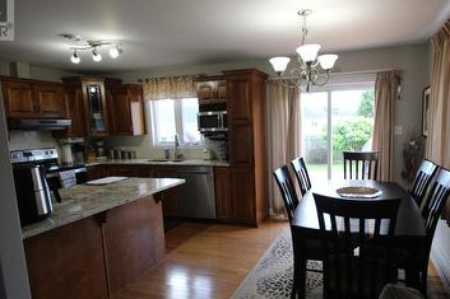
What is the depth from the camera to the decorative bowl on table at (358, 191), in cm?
250.8
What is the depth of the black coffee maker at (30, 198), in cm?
181.6
